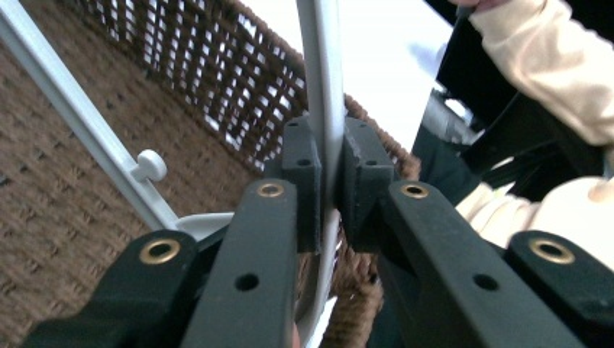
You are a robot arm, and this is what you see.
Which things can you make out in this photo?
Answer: I can see black gripper fingers, white plastic bars, a brown woven surface like a basket, and part of a person in pale clothing at the blurry right side.
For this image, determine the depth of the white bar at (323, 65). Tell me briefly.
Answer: Approximately 87mm.
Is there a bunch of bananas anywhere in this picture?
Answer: No, there isn't.
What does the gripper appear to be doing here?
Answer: It seems to be holding a white plastic piece over a brown woven basket, perhaps to put it in or take it out.
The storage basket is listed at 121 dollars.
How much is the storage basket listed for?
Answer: 121 dollars
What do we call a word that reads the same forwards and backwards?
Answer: A word that reads the same in both directions is called a palindrome.
